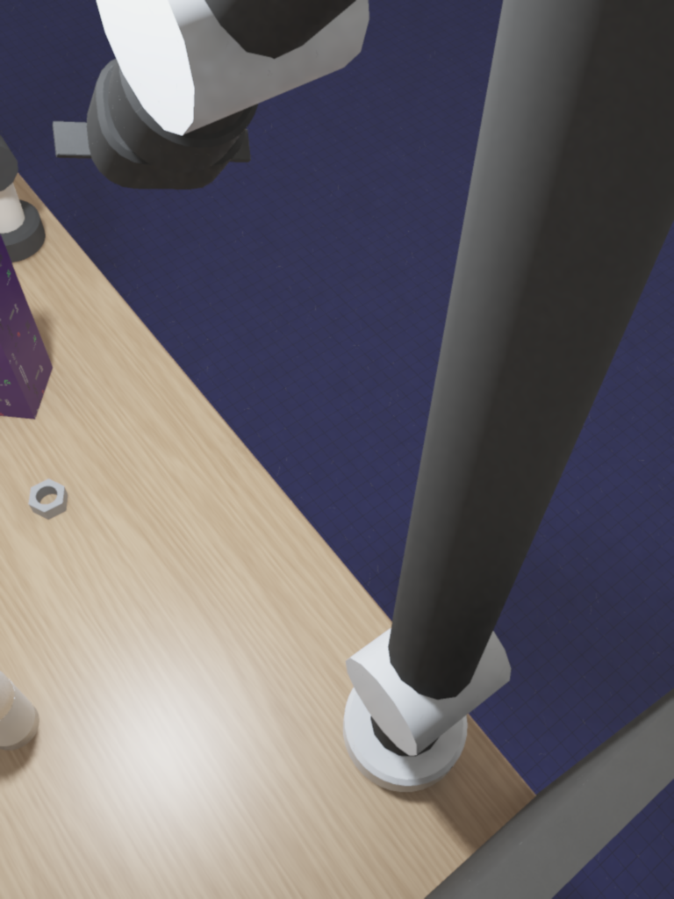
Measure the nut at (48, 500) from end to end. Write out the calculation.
Physical size ≈ 3.7 cm
Endpoints: (40, 483), (56, 516)
Apparent size = √((56 - 40)² + (516 - 483)²) = 37 px
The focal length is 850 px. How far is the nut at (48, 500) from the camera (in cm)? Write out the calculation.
Depth = focal length · physical size / apparent size = 850 · 3.7 / 37 = 85.0 cm
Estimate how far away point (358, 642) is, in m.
0.78
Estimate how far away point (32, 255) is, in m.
1.01
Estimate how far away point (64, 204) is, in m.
2.38
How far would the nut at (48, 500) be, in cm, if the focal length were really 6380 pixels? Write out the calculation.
Depth = focal length · physical size / apparent size = 6380 · 3.7 / 37 = 638.0 cm
